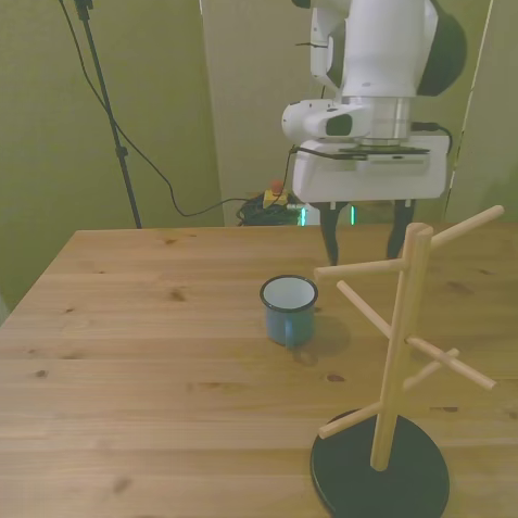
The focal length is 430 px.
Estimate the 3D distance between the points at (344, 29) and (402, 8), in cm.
8.7
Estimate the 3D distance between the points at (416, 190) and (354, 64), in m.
0.176
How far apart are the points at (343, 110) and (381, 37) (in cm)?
8.7
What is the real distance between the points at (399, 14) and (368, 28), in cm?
3.3
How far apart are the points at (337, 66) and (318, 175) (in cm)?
14.2
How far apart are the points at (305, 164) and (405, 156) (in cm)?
13.1
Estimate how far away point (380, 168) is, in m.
0.541
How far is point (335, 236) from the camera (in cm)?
57.0
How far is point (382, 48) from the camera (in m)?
0.469
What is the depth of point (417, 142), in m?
0.537
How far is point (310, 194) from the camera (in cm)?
53.6
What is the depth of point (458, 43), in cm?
54.2
